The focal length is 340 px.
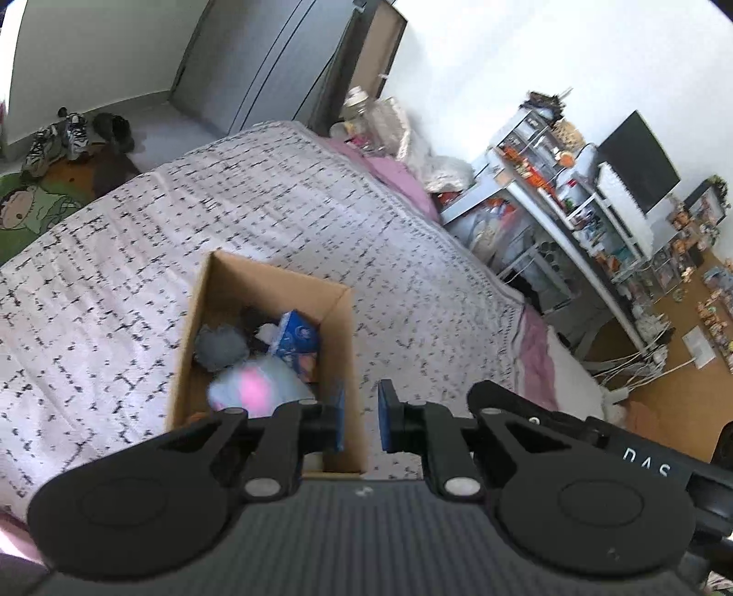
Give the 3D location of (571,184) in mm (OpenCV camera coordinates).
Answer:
(768, -444, 1024)

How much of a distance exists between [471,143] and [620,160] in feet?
1.99

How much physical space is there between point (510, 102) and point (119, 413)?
1.36 metres

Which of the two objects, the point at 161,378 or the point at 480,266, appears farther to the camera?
the point at 480,266

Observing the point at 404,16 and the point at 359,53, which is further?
the point at 404,16

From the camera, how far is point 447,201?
3.418 feet

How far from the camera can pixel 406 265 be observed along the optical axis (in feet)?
2.17

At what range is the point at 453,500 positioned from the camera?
5.6 cm

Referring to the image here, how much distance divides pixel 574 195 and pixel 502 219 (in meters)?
0.32

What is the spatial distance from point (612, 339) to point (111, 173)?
2101mm

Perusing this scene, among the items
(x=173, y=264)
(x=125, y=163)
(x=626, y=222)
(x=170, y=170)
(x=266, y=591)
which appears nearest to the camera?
(x=266, y=591)

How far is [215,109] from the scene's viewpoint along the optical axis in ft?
4.37

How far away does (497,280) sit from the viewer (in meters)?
0.86

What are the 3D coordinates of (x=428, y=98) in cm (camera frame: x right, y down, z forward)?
(24.8, -77.6, 109.7)

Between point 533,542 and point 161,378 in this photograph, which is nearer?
point 533,542

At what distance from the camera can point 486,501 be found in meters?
0.06

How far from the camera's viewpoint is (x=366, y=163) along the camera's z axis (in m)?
0.87

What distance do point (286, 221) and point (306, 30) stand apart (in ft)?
3.59

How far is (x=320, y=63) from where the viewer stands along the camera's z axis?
111.5 centimetres

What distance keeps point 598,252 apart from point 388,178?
2.816 ft

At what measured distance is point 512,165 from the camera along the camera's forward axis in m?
0.91

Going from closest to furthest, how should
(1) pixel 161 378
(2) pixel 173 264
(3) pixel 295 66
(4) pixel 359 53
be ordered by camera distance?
(1) pixel 161 378 < (2) pixel 173 264 < (4) pixel 359 53 < (3) pixel 295 66

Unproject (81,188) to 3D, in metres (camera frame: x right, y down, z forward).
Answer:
(-0.950, -0.396, 0.805)
